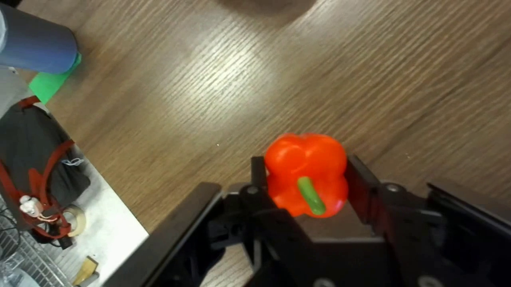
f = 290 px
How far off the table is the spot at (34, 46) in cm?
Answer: 4.1 cm.
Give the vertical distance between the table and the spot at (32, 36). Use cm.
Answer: 4.2 cm.
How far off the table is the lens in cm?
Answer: 22.3 cm.
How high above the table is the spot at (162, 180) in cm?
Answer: 0.0 cm.
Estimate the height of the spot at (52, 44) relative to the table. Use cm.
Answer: 2.5 cm.
